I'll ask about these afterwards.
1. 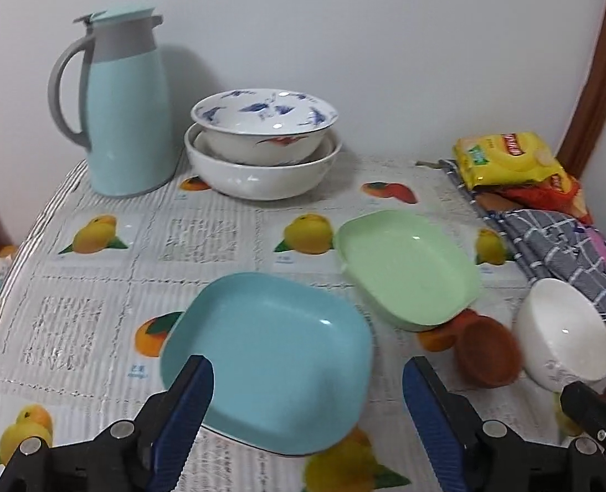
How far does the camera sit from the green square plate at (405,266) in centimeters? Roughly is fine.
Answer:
approximately 35 centimetres
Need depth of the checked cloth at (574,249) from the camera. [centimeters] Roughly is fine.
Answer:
approximately 38 centimetres
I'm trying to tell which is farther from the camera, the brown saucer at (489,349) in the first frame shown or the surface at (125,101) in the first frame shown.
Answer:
the surface at (125,101) in the first frame shown
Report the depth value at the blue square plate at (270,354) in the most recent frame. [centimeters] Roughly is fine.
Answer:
approximately 25 centimetres
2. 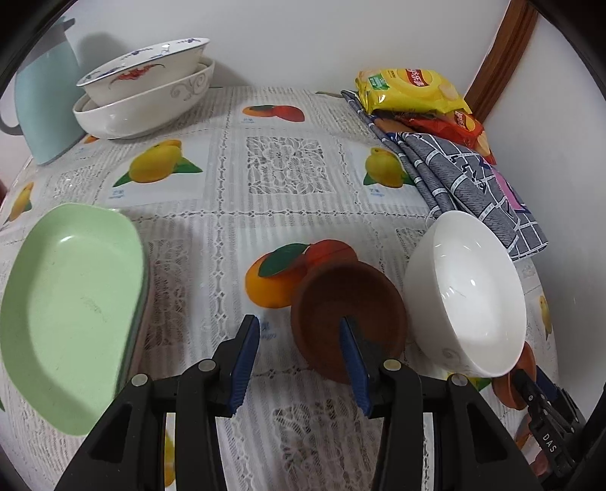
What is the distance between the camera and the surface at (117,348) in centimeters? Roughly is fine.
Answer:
approximately 10 centimetres
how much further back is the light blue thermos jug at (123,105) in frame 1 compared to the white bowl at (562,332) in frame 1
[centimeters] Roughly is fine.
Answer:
approximately 5 centimetres
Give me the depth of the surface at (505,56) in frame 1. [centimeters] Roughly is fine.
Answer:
approximately 46 centimetres
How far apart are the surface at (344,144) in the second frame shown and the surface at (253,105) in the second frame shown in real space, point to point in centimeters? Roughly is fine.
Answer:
approximately 14 centimetres
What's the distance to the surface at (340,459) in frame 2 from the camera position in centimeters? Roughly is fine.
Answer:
approximately 11 centimetres
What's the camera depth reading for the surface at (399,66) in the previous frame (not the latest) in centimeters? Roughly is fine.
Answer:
approximately 48 centimetres
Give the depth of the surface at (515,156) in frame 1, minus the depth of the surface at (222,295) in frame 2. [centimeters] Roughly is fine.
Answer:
32 centimetres
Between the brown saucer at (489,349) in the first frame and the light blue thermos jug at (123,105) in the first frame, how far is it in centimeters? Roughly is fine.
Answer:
approximately 46 centimetres
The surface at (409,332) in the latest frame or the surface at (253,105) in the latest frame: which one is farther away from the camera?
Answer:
the surface at (253,105) in the latest frame
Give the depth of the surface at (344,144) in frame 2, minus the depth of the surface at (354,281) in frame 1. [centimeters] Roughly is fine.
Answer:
-8 centimetres
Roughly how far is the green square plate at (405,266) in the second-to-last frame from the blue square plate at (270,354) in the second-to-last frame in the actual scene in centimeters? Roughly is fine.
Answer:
approximately 18 centimetres
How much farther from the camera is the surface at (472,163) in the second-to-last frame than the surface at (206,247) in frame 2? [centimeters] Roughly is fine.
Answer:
32 centimetres
